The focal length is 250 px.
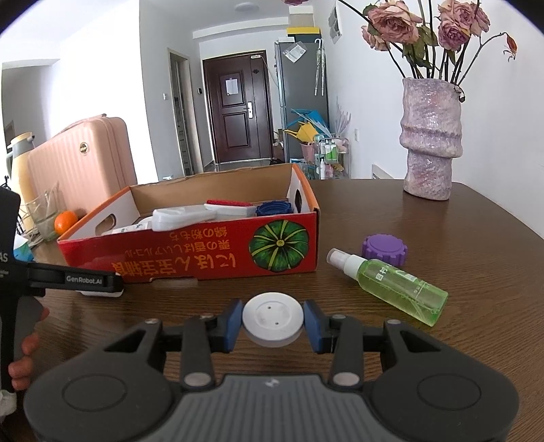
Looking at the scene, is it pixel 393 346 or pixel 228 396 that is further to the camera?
pixel 393 346

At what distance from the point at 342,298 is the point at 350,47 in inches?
76.91

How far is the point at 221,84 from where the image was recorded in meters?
3.93

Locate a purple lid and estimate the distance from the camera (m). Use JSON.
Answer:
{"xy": [384, 250], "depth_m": 0.264}

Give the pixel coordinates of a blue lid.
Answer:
(274, 208)

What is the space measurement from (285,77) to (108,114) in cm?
211.0

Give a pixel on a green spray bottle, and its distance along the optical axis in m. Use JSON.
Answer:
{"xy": [391, 287], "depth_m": 0.201}

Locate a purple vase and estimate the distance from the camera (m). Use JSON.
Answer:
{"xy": [430, 142], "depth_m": 0.373}

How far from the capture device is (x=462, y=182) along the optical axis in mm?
555

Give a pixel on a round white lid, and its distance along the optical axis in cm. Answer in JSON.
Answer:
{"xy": [273, 318], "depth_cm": 12.5}

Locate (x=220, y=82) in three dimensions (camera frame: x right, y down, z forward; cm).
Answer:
(-97.9, -301.4, 390.7)

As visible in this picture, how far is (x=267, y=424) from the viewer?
4.2 centimetres

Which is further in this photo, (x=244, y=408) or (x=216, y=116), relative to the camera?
(x=216, y=116)

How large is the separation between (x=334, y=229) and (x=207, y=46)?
497.8 cm

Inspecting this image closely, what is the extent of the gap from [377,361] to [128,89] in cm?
312.9

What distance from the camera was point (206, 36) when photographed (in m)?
3.28

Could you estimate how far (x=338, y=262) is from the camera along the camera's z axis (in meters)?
0.25

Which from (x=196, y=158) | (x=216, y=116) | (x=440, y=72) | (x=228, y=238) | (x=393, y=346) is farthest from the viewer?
(x=216, y=116)

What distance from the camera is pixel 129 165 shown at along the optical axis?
1.792 ft

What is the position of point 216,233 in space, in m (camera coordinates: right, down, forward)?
(-0.055, -0.012, 0.240)

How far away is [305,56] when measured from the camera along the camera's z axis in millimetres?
2284

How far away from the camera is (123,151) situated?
51.5cm
